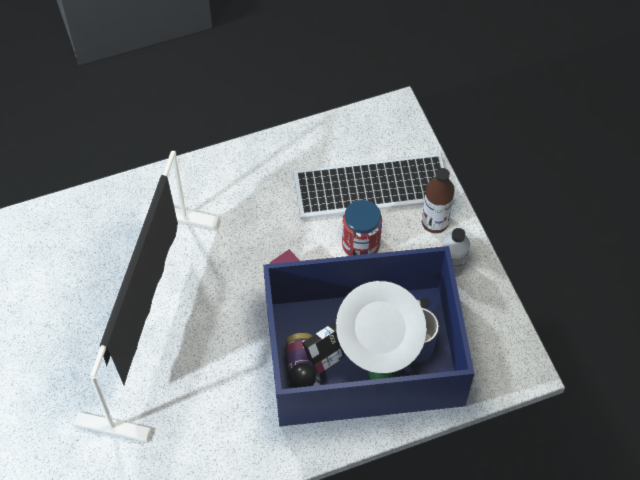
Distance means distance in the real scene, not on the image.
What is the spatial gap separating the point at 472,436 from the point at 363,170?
92.4 centimetres

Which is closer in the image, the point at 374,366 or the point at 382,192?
the point at 374,366

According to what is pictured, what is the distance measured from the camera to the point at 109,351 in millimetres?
2380

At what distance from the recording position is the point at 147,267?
8.332ft

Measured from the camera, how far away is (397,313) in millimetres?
2559

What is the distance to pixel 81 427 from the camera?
2556 mm

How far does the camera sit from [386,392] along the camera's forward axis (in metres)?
2.47

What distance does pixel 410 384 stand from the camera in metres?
2.45

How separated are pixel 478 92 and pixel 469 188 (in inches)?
14.94

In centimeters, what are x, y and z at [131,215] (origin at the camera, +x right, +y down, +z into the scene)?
(-44.0, -5.7, 282.7)

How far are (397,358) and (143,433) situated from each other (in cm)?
55.6

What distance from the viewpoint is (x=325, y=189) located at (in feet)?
9.34

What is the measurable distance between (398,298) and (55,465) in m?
0.80

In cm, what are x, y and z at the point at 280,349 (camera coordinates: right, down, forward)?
(-8.6, 24.0, 264.9)

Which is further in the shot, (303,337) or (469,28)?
(469,28)

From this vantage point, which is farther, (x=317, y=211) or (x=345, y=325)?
(x=317, y=211)

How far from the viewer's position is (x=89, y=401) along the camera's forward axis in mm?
2589
